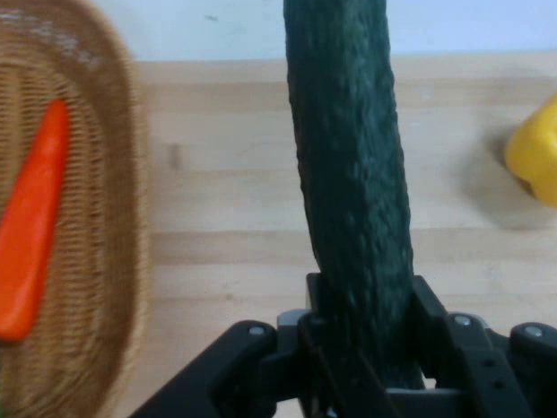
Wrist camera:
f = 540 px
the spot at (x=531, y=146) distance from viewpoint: 36 cm.
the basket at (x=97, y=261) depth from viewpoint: 39 cm.
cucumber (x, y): (x=348, y=171)
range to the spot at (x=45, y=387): 37 cm.
